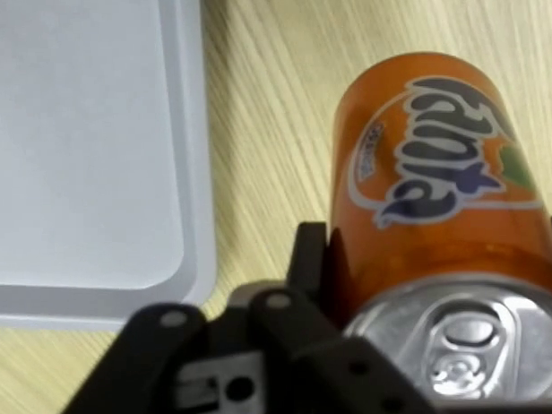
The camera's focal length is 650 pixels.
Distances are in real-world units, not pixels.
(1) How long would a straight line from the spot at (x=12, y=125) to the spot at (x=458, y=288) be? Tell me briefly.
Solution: ~10.0 inches
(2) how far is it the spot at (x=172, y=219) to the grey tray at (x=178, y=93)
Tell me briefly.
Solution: Just about 3.3 inches.
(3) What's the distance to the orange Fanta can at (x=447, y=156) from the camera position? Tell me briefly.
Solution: Around 5.9 inches.
